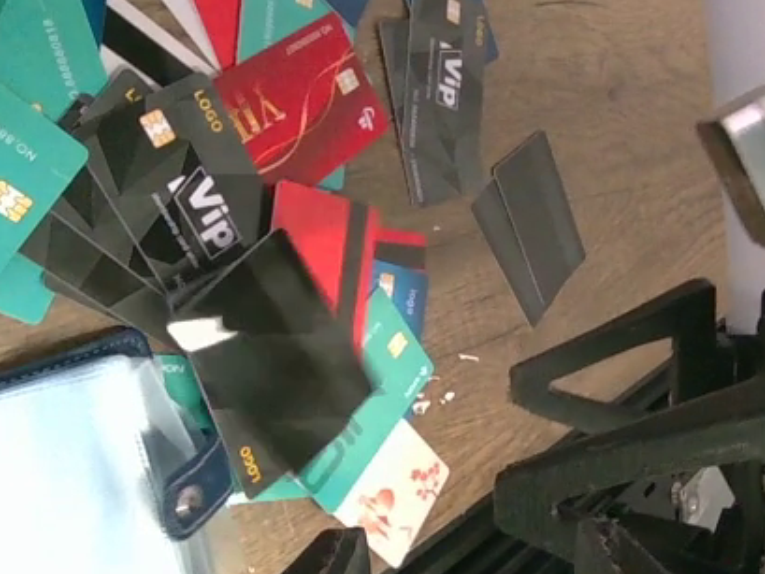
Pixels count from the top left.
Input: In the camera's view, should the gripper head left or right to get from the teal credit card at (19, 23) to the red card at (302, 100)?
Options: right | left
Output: right
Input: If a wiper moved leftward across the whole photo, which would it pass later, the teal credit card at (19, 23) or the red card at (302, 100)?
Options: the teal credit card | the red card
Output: the teal credit card
